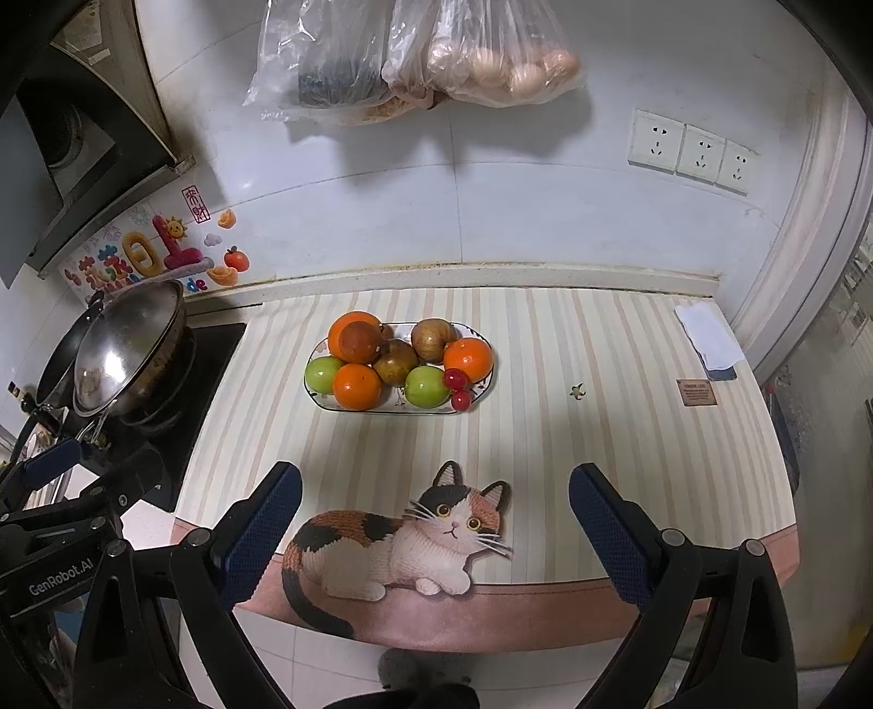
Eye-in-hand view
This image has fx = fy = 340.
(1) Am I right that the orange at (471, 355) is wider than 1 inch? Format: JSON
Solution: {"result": true}
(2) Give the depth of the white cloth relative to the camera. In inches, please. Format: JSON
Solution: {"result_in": 18.0}
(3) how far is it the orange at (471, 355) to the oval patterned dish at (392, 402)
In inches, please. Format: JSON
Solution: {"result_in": 5.0}
